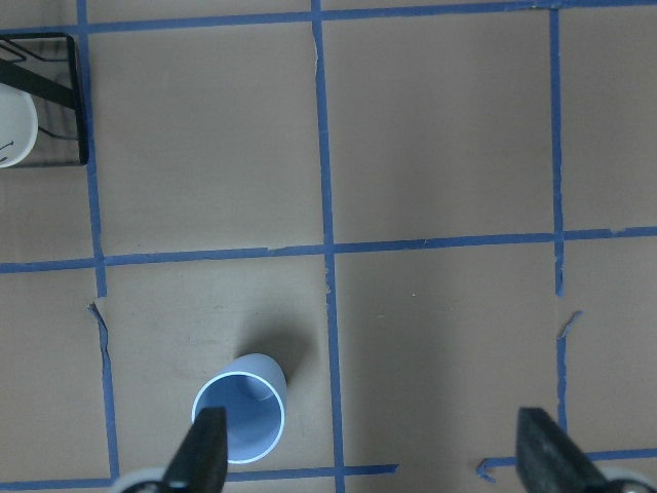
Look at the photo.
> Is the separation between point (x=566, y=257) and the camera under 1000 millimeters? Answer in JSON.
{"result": true}
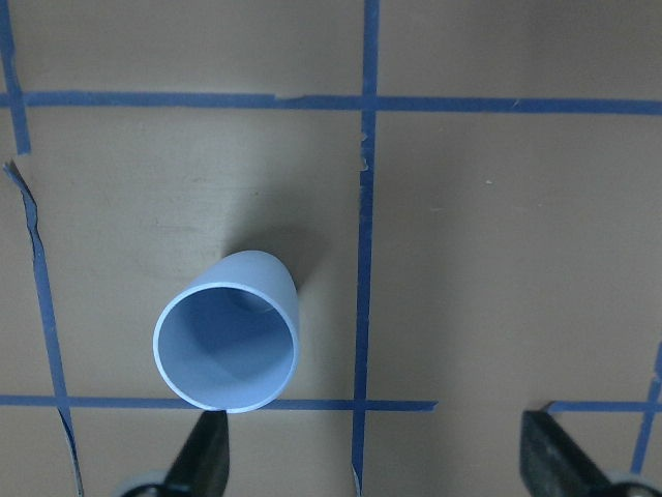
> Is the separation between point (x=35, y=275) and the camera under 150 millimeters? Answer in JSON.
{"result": false}
